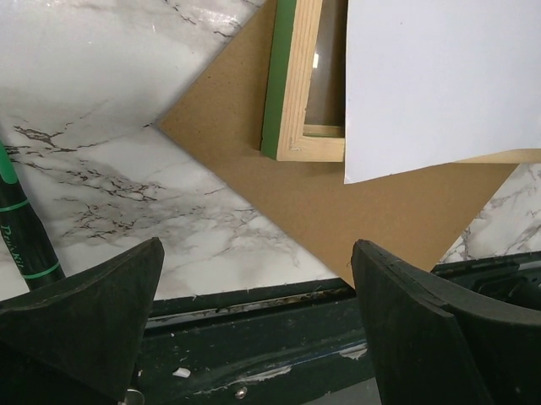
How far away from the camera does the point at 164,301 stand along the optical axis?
0.717 ft

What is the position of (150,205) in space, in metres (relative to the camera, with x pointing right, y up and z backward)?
(-0.069, 0.001, -0.188)

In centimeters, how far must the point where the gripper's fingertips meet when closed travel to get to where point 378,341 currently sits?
6.2

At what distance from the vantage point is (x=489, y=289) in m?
0.44

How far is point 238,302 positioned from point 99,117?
15.9cm

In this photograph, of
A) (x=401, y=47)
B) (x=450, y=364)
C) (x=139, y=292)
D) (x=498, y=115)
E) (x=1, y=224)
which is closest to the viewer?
(x=450, y=364)

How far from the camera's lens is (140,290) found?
12.3cm

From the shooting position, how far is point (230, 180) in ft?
0.67

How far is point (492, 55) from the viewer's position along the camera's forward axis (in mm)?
245

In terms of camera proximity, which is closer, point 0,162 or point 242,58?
point 0,162

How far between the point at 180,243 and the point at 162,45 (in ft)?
0.37

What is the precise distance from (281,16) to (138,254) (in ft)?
0.45

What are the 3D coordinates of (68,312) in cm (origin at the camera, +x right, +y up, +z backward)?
(-4.9, -2.6, -7.9)

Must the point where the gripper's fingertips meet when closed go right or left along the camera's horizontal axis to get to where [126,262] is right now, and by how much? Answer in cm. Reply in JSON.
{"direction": "left", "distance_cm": 4.3}

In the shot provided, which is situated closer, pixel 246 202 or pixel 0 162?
pixel 0 162

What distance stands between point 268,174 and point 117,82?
0.10 m

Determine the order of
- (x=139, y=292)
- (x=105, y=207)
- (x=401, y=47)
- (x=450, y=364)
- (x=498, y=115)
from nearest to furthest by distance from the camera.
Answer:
(x=450, y=364)
(x=139, y=292)
(x=105, y=207)
(x=401, y=47)
(x=498, y=115)

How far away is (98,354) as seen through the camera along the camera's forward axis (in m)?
0.09

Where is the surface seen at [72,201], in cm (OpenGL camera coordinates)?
(-10.3, 0.3, -16.8)

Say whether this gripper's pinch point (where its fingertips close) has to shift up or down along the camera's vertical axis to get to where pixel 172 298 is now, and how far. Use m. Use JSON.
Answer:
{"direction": "down", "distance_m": 0.042}

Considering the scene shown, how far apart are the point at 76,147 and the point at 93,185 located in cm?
2.1

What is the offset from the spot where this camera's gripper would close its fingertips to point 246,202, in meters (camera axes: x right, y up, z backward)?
(-0.011, 0.022, -0.068)

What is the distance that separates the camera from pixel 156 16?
155 mm

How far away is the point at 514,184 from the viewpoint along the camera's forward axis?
376mm

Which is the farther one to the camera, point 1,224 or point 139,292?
point 1,224

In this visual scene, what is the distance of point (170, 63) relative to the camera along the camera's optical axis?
165mm

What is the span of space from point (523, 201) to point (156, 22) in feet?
1.46
